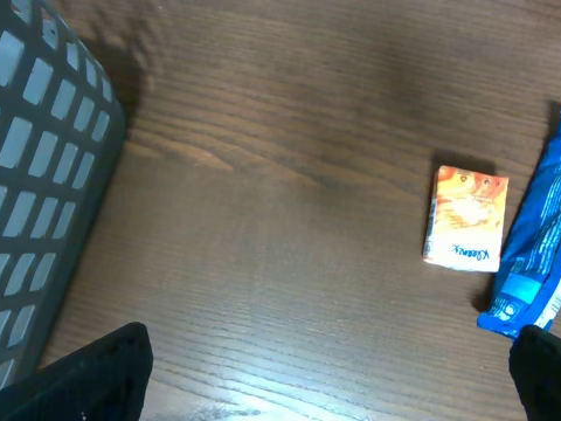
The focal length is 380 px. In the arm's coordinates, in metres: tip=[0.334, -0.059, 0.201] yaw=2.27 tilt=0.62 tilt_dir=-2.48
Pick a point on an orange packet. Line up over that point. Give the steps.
Orange packet: pixel (468, 209)
Spot straight below the gripper: (318, 298)
Offset right in the picture ≈ 0.111 m
Offset up in the picture ≈ 0.068 m
Picture right, in the arm's axes = (cos(yaw), sin(yaw)) = (cos(2.27), sin(2.27)) = (-0.644, 0.765)
Picture up, in the arm's axes = (-sin(yaw), cos(yaw)) = (-0.765, -0.644)
Move = offset right · picture right + offset up · picture up = 0.111 · (-0.644, 0.765) + 0.068 · (-0.765, -0.644) = (-0.124, 0.041) m
Target = tip + move = (0.334, -0.059) + (-0.124, 0.041) = (0.210, -0.018) m
Distance to move = √((-0.124)² + 0.041²) = 0.131 m
Lined up to begin with (within 0.02 m)? 0.131 ≥ 0.02, so no
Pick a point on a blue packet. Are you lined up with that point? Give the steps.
Blue packet: pixel (551, 235)
Spot straight below the gripper: (318, 298)
Offset right in the picture ≈ 0.173 m
Offset up in the picture ≈ 0.049 m
Picture right, in the arm's axes = (cos(yaw), sin(yaw)) = (cos(2.27), sin(2.27)) = (-0.644, 0.765)
Picture up, in the arm's axes = (-sin(yaw), cos(yaw)) = (-0.765, -0.644)
Move = offset right · picture right + offset up · picture up = 0.173 · (-0.644, 0.765) + 0.049 · (-0.765, -0.644) = (-0.149, 0.101) m
Target = tip + move = (0.334, -0.059) + (-0.149, 0.101) = (0.185, 0.042) m
Distance to move = √((-0.149)² + 0.101²) = 0.180 m
Lined up (within 0.02 m)? 0.180 ≥ 0.02, so no
